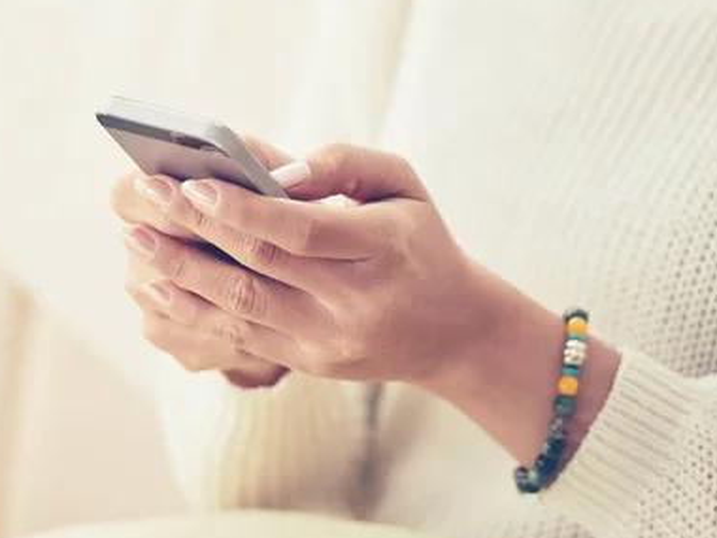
- How distant is the smartphone at (183, 146) from point (629, 455)?
- around 279 mm
- Calculate the distance from point (338, 321) to point (565, 153).
- around 243 mm
- How far does the smartphone lie from the point of view of this shot?
- around 594 mm
- Of point (338, 321) and point (565, 153), which sits deeper in the scene?
- point (565, 153)
- What distance separates point (629, 455) from the camera?
- around 730 mm
- How far is point (483, 393) from where the picture was taken?
- around 739 mm
